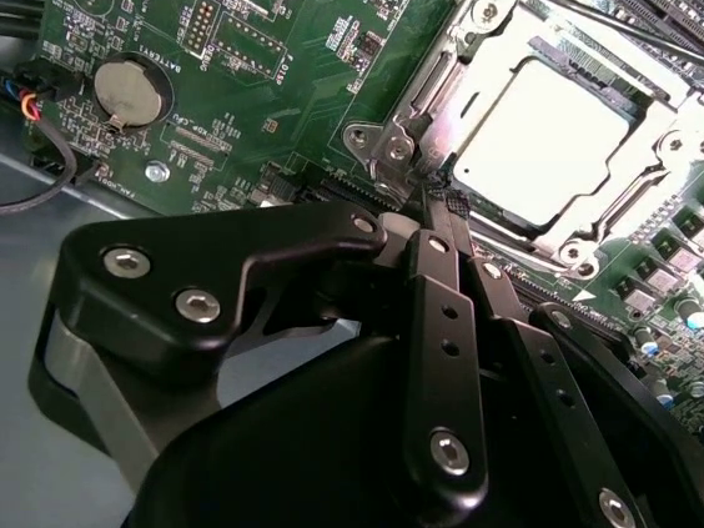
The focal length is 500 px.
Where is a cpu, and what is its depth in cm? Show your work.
Position in the image: (539, 142)
Endpoints: (504, 209), (585, 88)
Span in the image = √((585 − 504)² + (209 − 88)²) = 146 px
True span ≈ 4.2 cm
Depth = focal length × true span / span in the image = 500 × 4.2 / 146 = 14.4 cm
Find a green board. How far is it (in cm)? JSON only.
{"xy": [288, 54], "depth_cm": 14.5}
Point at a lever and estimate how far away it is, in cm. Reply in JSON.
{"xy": [579, 4], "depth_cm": 13.2}
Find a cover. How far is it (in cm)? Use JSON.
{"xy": [499, 60], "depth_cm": 13.6}
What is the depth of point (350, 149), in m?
0.158
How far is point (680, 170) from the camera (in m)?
0.157
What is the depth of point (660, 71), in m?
0.141
